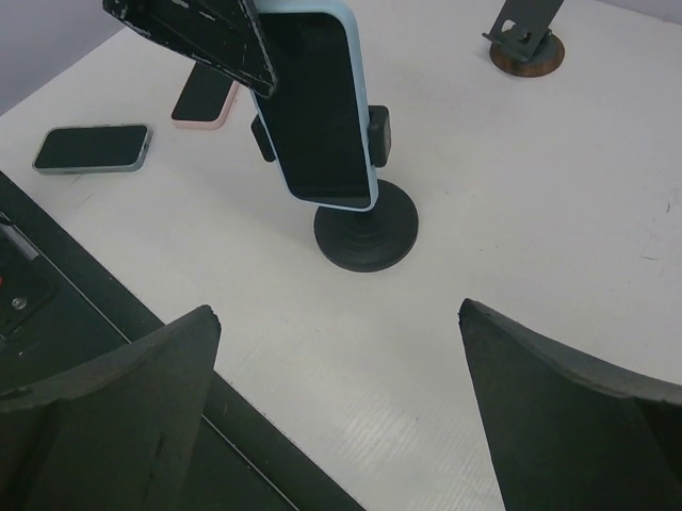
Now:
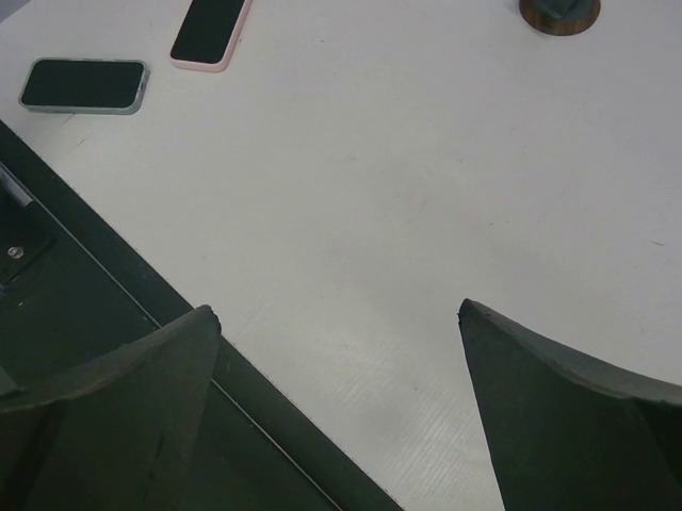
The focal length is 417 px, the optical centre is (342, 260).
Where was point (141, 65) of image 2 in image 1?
[144, 127]
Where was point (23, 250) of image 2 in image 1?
[27, 301]
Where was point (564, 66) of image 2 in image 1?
[537, 103]
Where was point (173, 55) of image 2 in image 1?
[174, 117]
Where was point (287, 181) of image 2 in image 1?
[280, 222]
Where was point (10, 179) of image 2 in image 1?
[18, 236]
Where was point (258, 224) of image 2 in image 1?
[253, 263]
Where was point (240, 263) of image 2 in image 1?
[236, 302]
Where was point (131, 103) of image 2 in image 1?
[134, 161]
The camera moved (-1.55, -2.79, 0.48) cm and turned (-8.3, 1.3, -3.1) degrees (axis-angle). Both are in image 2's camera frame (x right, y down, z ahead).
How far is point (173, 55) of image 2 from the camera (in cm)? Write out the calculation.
Same point in image 1: (174, 117)
Lens distortion: small
Without the rotation = (174, 117) rotated by (8.3, -1.3, 3.1) degrees = (162, 34)
Shift in y = 34 − 55 = -21 px
Pixels from centre = 34 − 260 = -226 px
Depth = (focal length × move down − pixels from centre × move ahead) ÷ shift = (417 × (-2.79) − (-226) × 0.48) ÷ (-21) = (-1163.43 − (-108.48)) ÷ (-21) = -1054.95 ÷ (-21) = 50.2 cm
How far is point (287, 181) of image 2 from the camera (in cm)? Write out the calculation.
Same point in image 1: (280, 222)
Lens distortion: small
Without the rotation = (280, 222) rotated by (8.3, -1.3, 3.1) degrees = (272, 156)
Shift in y = 156 − 181 = -25 px
Pixels from centre = 156 − 260 = -104 px
Depth = (focal length × move down − pixels from centre × move ahead) ÷ shift = (417 × (-2.79) − (-104) × 0.48) ÷ (-25) = (-1163.43 − (-49.92)) ÷ (-25) = -1113.51 ÷ (-25) = 44.5 cm
